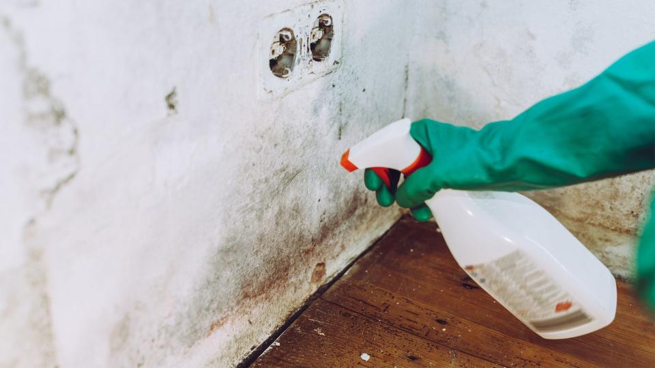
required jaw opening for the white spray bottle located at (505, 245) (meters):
0.09
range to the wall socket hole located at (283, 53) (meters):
0.80
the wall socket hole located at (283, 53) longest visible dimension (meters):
0.04
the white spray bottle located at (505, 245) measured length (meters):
0.27
